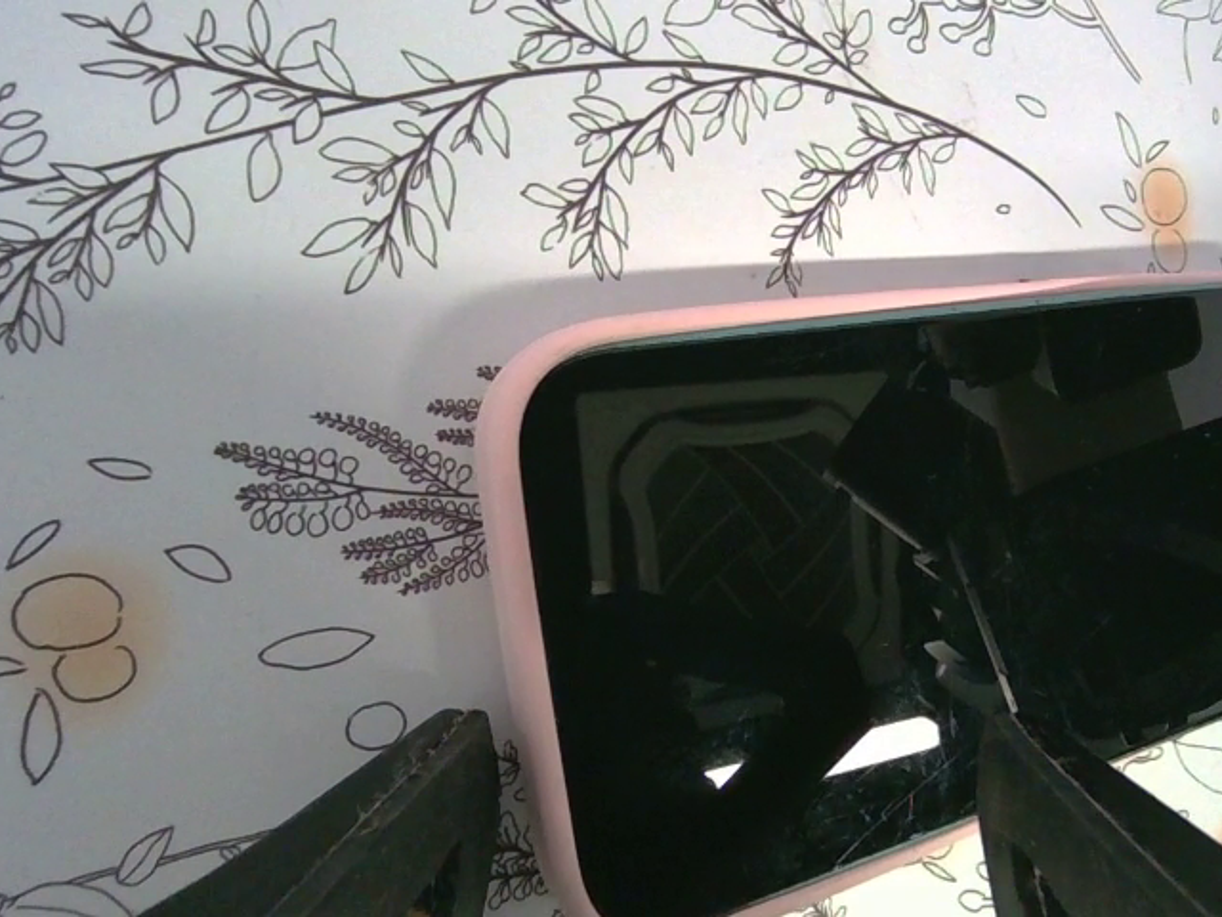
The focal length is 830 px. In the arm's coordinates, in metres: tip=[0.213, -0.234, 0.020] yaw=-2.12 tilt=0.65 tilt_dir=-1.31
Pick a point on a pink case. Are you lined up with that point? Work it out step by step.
Pink case: at (600, 333)
Where the gripper would land if it went straight down: (719, 741)
Error right in the picture ~ -0.013 m
Error up in the picture ~ 0.050 m
Picture right, in the arm's axes = (cos(yaw), sin(yaw)) = (cos(-2.12), sin(-2.12)) = (-0.522, -0.853)
Picture up, in the arm's axes = (-sin(yaw), cos(yaw)) = (0.853, -0.522)
Move = error right * picture right + error up * picture up = -0.013 * (-0.522, -0.853) + 0.050 * (0.853, -0.522) = (0.049, -0.015) m
Goal = tip + move = (0.213, -0.234) + (0.049, -0.015) = (0.262, -0.249) m
Distance to move = sqrt(0.049**2 + (-0.015)**2) = 0.051 m
Lined up (within 0.02 m)? 0.051 >= 0.02, so no
